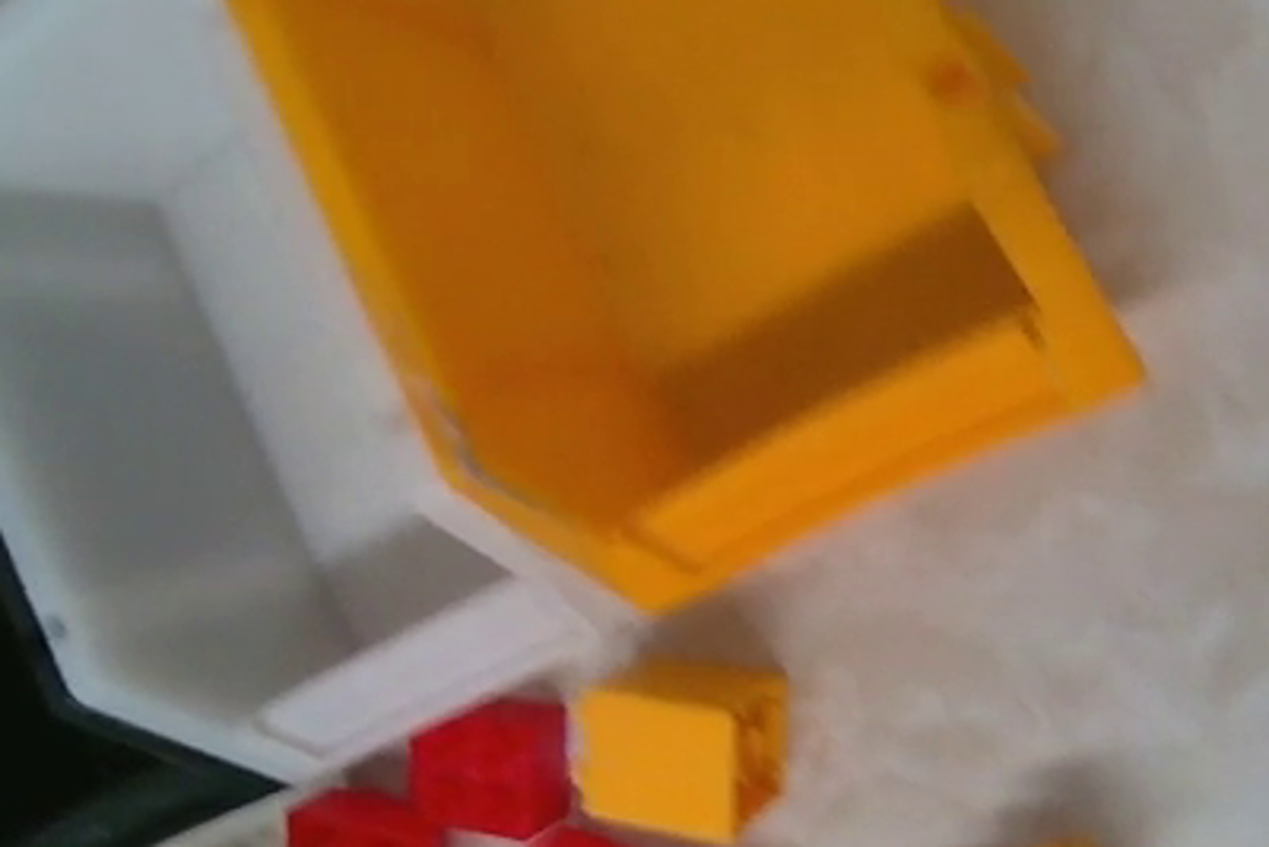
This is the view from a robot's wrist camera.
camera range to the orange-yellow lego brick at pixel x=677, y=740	0.283 m
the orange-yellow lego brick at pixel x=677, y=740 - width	0.050 m
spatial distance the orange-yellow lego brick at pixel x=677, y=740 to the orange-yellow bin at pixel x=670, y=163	0.134 m
